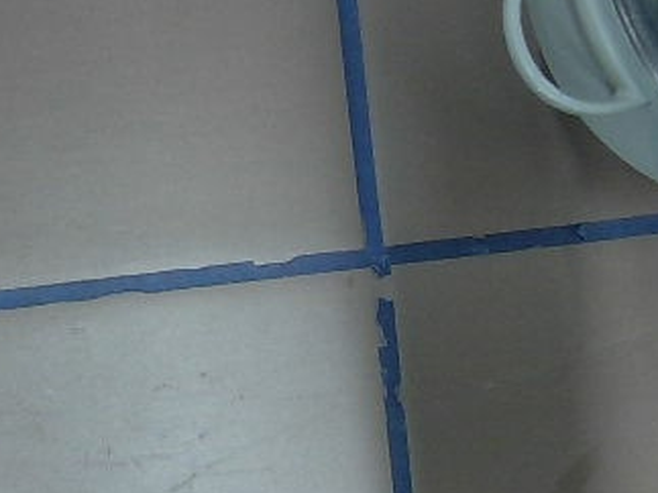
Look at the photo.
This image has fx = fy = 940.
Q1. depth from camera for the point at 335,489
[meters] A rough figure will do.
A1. about 0.49 meters

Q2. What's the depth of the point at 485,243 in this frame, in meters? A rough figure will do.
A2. about 0.48 meters

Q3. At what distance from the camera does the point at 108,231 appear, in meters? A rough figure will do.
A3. about 0.48 meters

